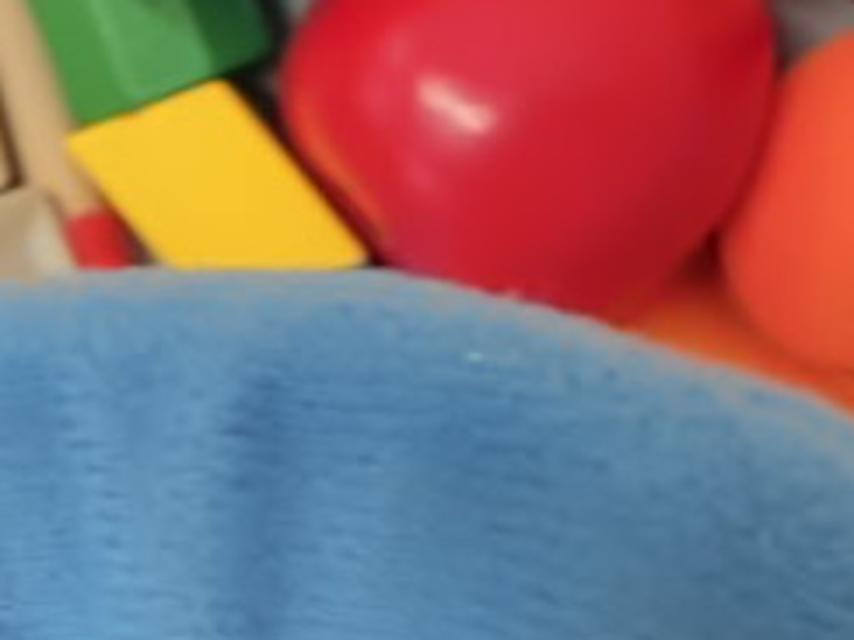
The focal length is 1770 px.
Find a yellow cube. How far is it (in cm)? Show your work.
Position in the image: (201, 176)
Edges: (153, 250), (282, 148)
Apparent span = √((282 − 153)² + (250 − 148)²) = 164 px
Actual span ≈ 2.9 cm
Distance from the camera = focal length × actual span / apparent span = 1770 × 2.9 / 164 = 31.3 cm
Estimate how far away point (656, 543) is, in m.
0.078
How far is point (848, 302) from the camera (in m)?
0.305
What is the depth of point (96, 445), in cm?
8.1
